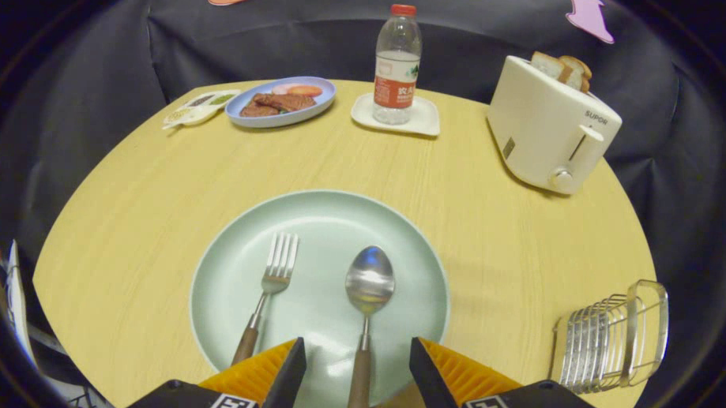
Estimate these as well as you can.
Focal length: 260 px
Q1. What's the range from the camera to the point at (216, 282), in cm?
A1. I'd estimate 17.7 cm.

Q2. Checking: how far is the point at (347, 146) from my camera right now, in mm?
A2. 334 mm.

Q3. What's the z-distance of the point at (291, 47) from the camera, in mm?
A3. Approximately 548 mm.

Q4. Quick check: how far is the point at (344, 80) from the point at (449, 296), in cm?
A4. Best guess: 55.6 cm.

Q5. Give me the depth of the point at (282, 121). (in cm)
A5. It's 34.6 cm away.

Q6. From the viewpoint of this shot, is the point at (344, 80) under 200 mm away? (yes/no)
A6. no

